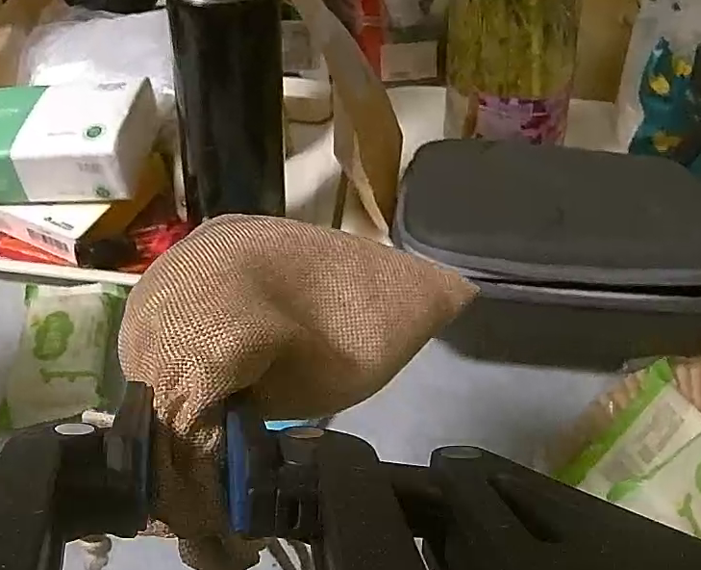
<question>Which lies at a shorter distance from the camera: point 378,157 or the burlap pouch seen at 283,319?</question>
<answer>The burlap pouch seen at 283,319 is the nearer one.</answer>
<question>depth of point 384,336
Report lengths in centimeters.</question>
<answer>It's about 14.5 centimeters away.</answer>
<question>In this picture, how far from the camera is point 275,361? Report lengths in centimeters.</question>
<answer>Its depth is about 12.9 centimeters.</answer>
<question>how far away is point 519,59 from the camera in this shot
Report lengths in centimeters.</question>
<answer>It's roughly 51.6 centimeters from the lens.</answer>
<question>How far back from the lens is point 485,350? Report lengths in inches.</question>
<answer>The camera is 16.0 inches from point 485,350.</answer>
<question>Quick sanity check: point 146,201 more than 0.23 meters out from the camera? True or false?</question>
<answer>true</answer>
